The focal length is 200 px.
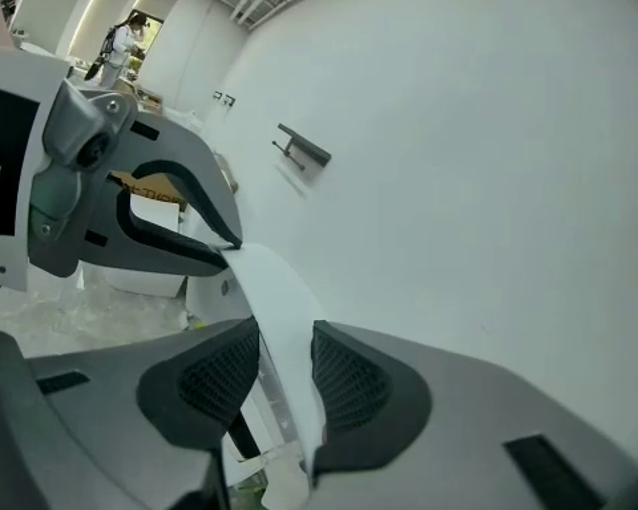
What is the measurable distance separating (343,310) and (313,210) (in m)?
0.326

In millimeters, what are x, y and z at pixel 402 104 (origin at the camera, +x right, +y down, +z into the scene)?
(256, -418, 472)

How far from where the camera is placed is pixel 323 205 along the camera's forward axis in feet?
2.050

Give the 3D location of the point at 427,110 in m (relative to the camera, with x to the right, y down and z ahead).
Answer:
(0.299, -0.360, 0.425)

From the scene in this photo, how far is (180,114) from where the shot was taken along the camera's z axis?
235.3 cm

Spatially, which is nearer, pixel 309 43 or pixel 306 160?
pixel 306 160

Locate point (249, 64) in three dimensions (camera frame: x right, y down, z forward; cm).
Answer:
(-74.8, -222.0, 162.8)

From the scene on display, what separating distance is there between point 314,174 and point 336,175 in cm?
10.6

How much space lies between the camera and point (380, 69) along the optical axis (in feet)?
1.706

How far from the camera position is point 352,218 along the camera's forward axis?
1.803ft

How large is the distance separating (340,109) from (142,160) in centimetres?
74.9

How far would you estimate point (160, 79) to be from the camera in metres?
2.074

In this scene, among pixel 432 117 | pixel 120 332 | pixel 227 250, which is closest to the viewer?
pixel 227 250

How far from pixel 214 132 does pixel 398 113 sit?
2.213 m

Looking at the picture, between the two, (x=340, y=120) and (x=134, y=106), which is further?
(x=340, y=120)

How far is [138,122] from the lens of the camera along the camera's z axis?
0.215 feet

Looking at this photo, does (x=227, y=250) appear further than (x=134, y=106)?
Yes

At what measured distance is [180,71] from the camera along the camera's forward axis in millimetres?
2170

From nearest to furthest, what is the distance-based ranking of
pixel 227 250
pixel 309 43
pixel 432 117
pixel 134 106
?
pixel 134 106 → pixel 227 250 → pixel 432 117 → pixel 309 43

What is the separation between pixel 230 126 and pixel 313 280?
1669 mm

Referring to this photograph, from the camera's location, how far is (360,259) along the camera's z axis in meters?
0.520

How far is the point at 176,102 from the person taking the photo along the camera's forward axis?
2.509 m

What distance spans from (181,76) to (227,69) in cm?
90.7
